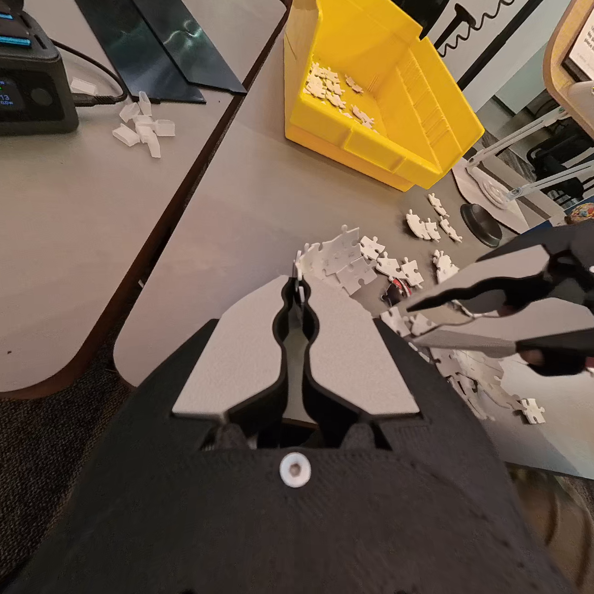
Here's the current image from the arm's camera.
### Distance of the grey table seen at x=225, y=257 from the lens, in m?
0.187

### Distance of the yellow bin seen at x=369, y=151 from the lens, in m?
0.280

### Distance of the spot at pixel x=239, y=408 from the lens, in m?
0.064

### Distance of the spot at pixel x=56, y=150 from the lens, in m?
0.177

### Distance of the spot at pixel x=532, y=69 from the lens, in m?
3.801

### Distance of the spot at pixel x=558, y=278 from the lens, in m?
0.175

